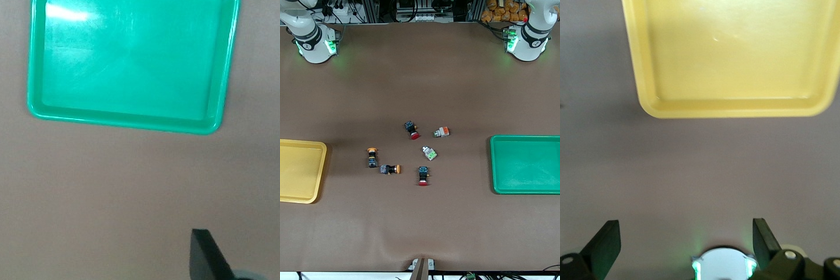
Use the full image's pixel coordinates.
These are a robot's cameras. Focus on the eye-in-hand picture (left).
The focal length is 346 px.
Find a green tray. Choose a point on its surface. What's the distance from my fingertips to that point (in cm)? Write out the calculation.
Where the fingertips would meet: at (89, 248), depth ≈ 16.4 cm
Green tray: at (131, 48), depth ≈ 59.4 cm
Forward = object depth − fingertip depth = 59.4 − 16.4 = 43.0 cm
Right of the fingertips ≈ 4.4 cm
Down from the fingertips ≈ -18.3 cm
Total distance = √(forward² + right² + down²) = √(43.0² + 4.4² + (-18.3)²) = 46.9 cm
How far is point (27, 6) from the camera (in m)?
0.58
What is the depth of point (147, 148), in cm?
63.2
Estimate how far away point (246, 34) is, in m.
0.58
